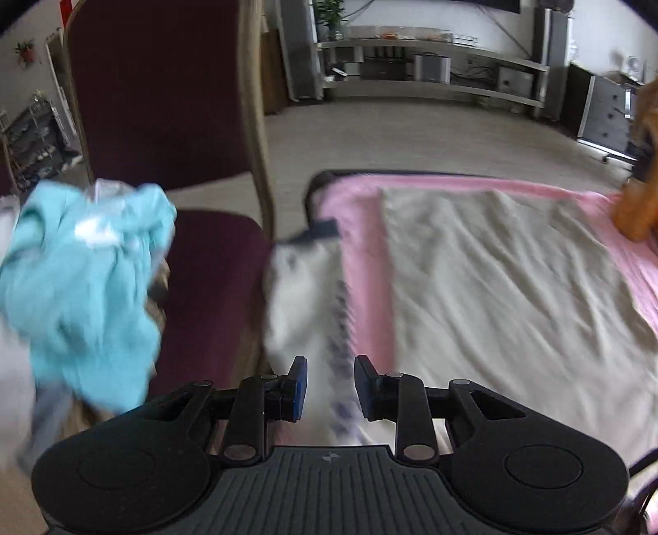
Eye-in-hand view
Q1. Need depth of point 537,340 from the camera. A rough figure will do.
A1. The camera is 11in from point 537,340.

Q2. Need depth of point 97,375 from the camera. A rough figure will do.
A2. The camera is 7in from point 97,375.

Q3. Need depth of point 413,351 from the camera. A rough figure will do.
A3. The camera is 12in from point 413,351.

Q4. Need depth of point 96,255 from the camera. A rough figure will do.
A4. The camera is 7in from point 96,255.

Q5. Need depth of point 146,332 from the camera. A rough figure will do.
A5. The camera is 9in from point 146,332.

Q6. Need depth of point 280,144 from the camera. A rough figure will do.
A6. The camera is 60in from point 280,144.

